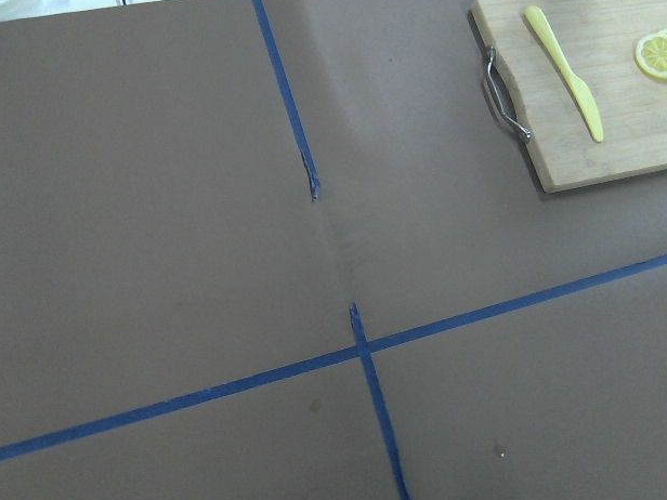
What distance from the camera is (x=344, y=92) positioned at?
518mm

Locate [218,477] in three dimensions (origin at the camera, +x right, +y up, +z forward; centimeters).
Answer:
(-9.0, -17.9, 39.5)

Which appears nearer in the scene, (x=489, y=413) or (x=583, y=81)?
(x=489, y=413)

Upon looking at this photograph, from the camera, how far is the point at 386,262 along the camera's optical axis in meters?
0.47

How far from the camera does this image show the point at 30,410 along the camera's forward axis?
39.0 cm

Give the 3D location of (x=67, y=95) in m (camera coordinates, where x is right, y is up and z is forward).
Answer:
(-0.248, 0.144, 0.471)

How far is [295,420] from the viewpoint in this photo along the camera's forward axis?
0.42m

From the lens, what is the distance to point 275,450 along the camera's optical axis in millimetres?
407

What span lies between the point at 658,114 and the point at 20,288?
25.87 inches

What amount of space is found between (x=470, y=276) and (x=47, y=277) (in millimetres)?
373

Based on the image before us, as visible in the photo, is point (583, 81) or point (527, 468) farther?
point (583, 81)

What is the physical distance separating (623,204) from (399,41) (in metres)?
0.29

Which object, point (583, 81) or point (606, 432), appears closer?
point (606, 432)

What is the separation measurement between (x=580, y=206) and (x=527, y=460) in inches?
10.19

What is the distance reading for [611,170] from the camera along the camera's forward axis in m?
0.52

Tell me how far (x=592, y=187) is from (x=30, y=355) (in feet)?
1.81

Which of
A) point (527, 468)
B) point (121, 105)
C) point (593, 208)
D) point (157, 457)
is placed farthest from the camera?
point (593, 208)

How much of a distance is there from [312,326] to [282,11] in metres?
0.34

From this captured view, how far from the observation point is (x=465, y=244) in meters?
0.49

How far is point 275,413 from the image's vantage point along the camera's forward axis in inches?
16.35

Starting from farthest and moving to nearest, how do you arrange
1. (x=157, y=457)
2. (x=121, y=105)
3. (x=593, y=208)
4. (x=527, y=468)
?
(x=593, y=208) → (x=121, y=105) → (x=527, y=468) → (x=157, y=457)

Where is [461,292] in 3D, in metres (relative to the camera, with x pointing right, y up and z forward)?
(0.120, -0.040, 0.472)

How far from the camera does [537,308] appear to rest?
47.8cm
